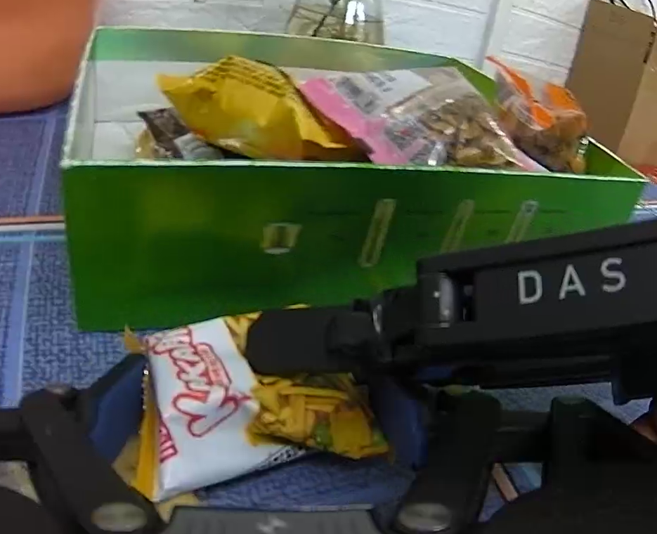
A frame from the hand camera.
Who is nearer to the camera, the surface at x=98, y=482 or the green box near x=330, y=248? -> the surface at x=98, y=482
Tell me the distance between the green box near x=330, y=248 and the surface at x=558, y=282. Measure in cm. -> 11.4 cm
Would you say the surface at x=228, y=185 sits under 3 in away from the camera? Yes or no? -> no
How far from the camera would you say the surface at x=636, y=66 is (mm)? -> 679 mm
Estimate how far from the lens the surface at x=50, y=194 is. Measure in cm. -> 24.6 cm
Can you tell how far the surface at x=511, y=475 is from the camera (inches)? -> 6.5 in
